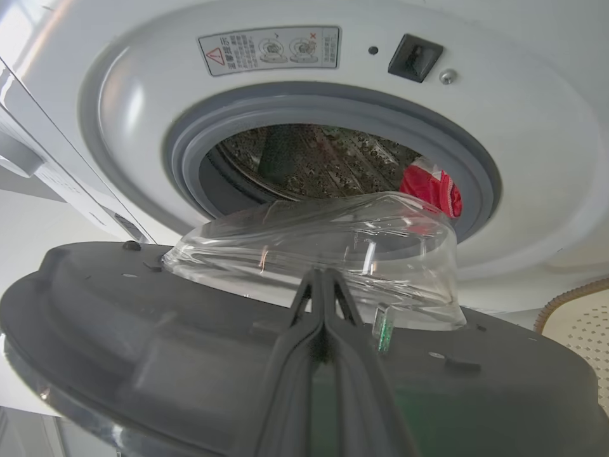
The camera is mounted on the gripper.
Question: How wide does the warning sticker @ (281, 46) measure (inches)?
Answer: 0.8 inches.

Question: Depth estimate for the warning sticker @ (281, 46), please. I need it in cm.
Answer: 16.8 centimetres.

